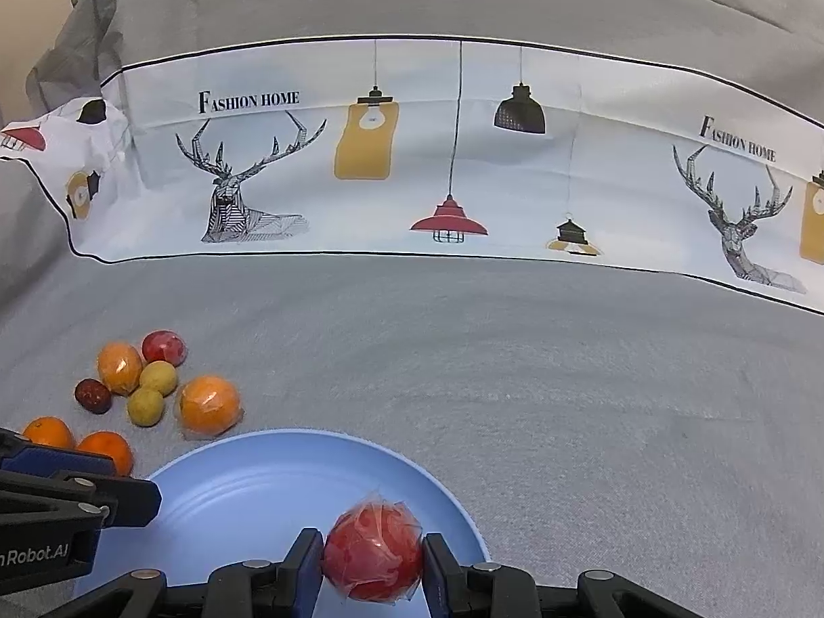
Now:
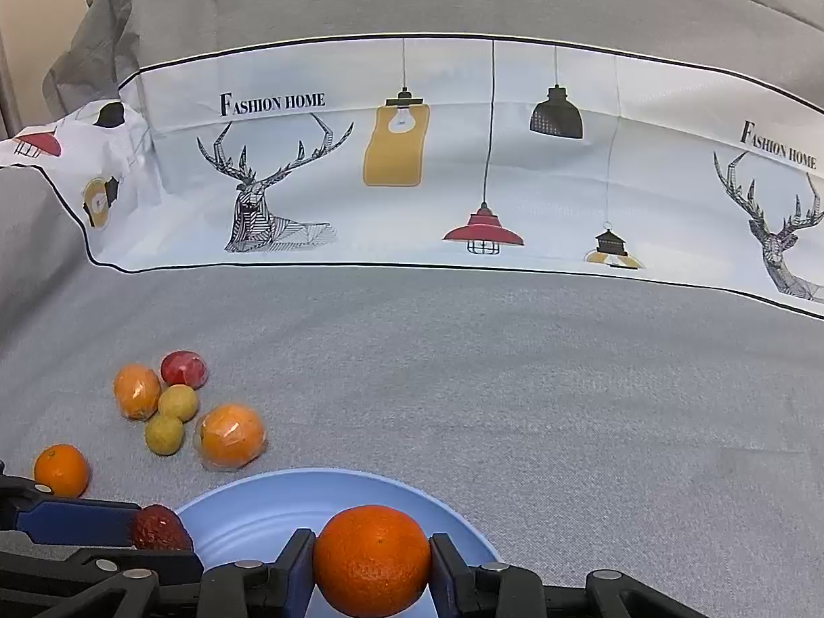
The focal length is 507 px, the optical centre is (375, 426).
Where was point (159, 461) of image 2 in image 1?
[140, 432]
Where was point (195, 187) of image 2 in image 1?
[173, 182]
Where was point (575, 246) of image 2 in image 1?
[535, 234]
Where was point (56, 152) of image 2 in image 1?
[41, 146]
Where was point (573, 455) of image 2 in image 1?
[530, 420]
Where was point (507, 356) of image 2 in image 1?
[468, 333]
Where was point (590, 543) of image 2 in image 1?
[548, 500]
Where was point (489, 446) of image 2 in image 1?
[450, 413]
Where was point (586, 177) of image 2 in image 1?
[548, 169]
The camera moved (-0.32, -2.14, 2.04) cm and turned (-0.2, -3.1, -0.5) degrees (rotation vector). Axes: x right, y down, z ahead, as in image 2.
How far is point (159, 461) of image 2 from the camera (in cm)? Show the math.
In image 1: (140, 432)
Lens distortion: too large to triangulate
Estimated depth ≈ 30.9 cm
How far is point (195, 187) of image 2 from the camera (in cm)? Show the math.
In image 1: (173, 182)
Lens distortion: too large to triangulate
Estimated depth ≈ 55.8 cm
